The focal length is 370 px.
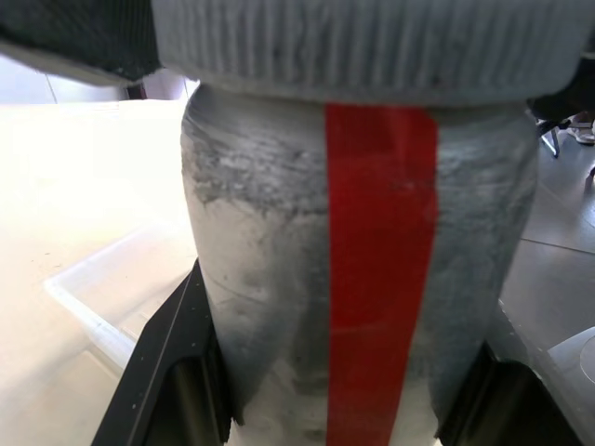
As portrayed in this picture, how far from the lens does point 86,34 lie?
48 millimetres

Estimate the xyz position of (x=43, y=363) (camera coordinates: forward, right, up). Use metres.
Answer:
(0.188, -0.130, -0.072)

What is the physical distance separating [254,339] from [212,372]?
0.010 m

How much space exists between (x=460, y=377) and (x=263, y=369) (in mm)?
32

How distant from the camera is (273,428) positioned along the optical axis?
0.064 metres

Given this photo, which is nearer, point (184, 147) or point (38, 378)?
point (184, 147)

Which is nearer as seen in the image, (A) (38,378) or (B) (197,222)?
(B) (197,222)

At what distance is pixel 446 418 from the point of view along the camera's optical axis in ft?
0.213

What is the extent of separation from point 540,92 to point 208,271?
0.174 feet

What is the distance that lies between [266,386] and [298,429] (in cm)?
1.1

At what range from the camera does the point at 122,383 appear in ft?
0.184

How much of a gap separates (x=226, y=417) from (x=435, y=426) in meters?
0.037

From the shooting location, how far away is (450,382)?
0.193 ft

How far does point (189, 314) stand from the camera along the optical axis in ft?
0.208

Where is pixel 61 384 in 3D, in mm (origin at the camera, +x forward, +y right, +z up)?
(178, -114, -78)

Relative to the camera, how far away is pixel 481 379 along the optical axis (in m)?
0.058

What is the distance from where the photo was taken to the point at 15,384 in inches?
7.04

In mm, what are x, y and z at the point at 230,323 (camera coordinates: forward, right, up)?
(57, -10, -15)

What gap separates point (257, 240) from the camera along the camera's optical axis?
0.054 m
